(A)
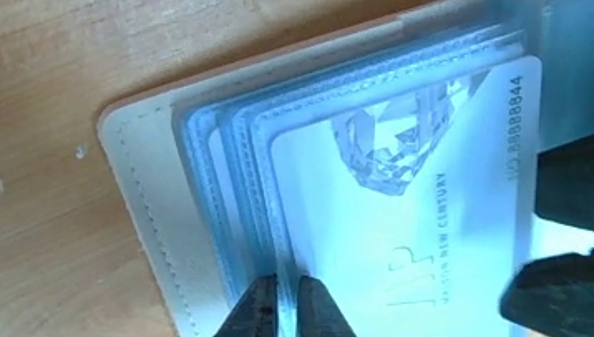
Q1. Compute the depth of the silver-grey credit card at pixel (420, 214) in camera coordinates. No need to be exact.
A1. Depth: 15 centimeters.

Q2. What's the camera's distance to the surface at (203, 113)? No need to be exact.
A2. Its depth is about 13 centimeters.

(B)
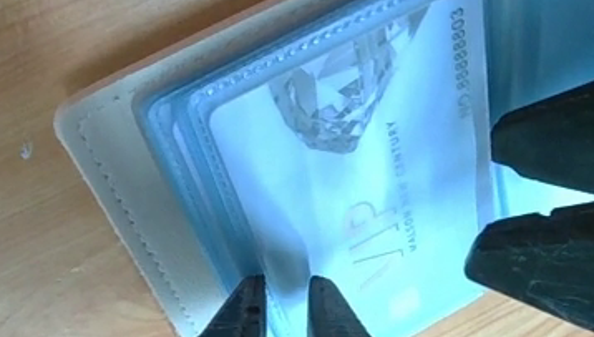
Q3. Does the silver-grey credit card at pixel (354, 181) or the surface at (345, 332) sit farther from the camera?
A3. The silver-grey credit card at pixel (354, 181) is further away.

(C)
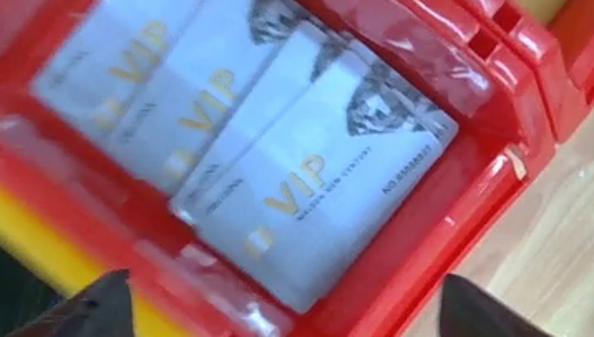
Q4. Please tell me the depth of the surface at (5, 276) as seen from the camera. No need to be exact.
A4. Maybe 26 centimeters.

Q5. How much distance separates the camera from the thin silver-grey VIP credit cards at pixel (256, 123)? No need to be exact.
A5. Close to 27 centimeters.

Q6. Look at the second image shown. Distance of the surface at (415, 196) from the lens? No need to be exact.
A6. That's 15 centimeters.

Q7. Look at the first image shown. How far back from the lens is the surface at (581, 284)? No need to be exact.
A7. That's 13 centimeters.

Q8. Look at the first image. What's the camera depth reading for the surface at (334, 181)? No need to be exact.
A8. Estimated at 14 centimeters.

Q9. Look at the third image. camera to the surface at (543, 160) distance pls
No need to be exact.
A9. Estimated at 25 centimeters.

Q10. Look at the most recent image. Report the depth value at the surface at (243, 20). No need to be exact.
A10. Its depth is about 26 centimeters.

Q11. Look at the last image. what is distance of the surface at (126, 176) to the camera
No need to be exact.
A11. It's roughly 26 centimeters from the lens.

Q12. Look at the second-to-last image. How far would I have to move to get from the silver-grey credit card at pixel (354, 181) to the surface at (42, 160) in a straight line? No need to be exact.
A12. My estimate is 6 centimeters.

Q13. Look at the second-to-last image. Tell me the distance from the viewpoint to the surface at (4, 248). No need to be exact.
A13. Somewhere near 13 centimeters.

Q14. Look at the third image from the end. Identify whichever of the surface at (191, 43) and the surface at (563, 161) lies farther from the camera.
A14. The surface at (563, 161) is the farther one.

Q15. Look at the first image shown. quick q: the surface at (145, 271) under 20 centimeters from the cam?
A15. yes

